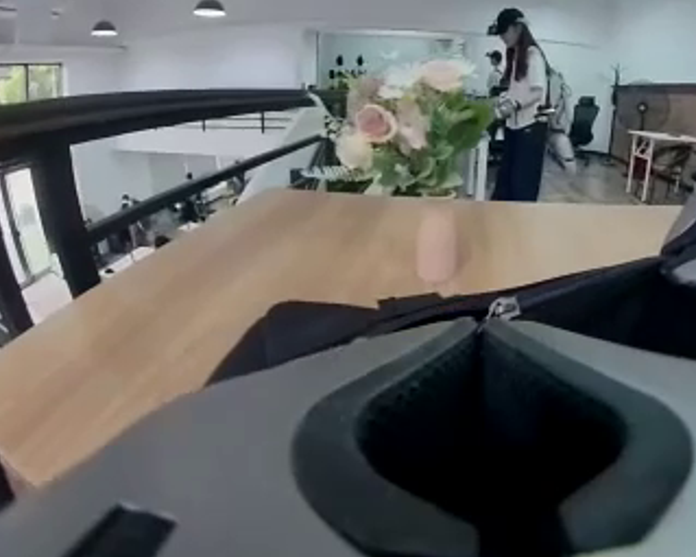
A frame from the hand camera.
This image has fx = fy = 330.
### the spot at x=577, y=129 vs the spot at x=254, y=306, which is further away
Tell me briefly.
I think the spot at x=577, y=129.

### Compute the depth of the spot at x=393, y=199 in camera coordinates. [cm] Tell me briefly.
79.8 centimeters from the camera.

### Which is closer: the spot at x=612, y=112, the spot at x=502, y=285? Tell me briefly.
The spot at x=502, y=285 is closest.

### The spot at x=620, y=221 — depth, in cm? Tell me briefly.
Roughly 57.0 centimeters from the viewpoint.

